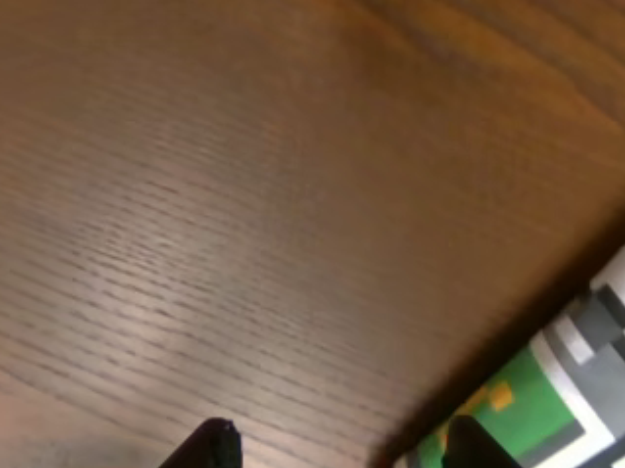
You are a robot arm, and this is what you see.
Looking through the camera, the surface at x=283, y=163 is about 23.6cm away.
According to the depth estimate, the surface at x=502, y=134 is 23.6cm from the camera.
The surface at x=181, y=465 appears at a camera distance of 7.7cm.
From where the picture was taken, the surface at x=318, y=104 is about 23.1cm away.
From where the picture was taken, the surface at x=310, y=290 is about 24.9cm away.
